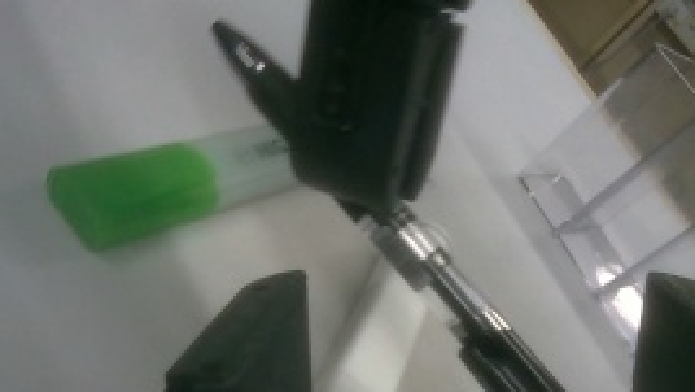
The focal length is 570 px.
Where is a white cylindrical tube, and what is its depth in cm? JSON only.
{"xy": [374, 349], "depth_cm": 16.8}
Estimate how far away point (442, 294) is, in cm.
12.8
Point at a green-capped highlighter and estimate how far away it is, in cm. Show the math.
Pixel: (151, 185)
Opposite edges: (163, 146), (180, 225)
Apparent span = √((180 - 163)² + (225 - 146)²) = 81 px
Real span ≈ 2.5 cm
Depth = focal length · real span / apparent span = 570 · 2.5 / 81 = 17.6 cm
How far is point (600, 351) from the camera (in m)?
0.282
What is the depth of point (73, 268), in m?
0.149
